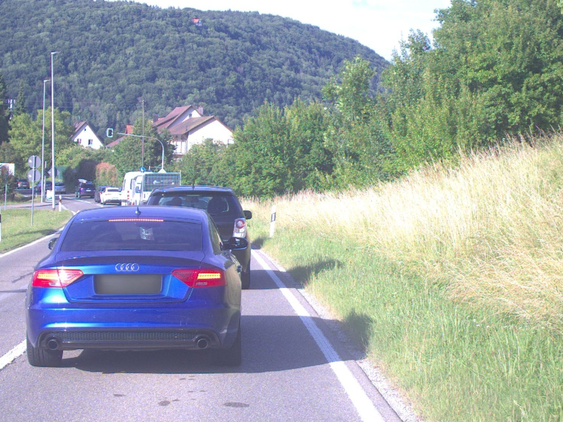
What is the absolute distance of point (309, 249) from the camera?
94.6 feet

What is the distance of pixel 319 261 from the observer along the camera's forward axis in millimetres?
25395

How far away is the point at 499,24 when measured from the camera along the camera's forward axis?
153 feet

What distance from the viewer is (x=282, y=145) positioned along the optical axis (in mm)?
77602

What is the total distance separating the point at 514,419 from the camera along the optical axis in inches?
309

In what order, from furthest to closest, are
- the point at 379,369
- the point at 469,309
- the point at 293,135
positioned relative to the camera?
the point at 293,135, the point at 469,309, the point at 379,369

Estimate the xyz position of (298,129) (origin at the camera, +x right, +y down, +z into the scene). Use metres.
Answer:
(1.06, -4.90, 79.10)

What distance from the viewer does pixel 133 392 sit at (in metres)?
9.85

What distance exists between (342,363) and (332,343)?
1490mm

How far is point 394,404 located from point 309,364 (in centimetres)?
213

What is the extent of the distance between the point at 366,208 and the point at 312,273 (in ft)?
27.4

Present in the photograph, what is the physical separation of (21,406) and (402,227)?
52.4ft

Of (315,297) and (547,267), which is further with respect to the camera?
(315,297)

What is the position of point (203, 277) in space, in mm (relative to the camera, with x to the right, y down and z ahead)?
(-621, 521, 10302)

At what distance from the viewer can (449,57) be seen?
157ft

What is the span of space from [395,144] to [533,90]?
5563 mm

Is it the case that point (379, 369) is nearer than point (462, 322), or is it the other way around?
point (379, 369)

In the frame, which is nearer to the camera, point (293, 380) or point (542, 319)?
point (293, 380)

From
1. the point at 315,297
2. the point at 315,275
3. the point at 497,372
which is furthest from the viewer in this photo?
the point at 315,275

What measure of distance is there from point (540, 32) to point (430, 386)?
38.5 m

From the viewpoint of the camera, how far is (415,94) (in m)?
44.9

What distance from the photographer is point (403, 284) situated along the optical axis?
694 inches

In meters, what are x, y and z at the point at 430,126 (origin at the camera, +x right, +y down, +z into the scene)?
(4.54, -2.55, 39.59)
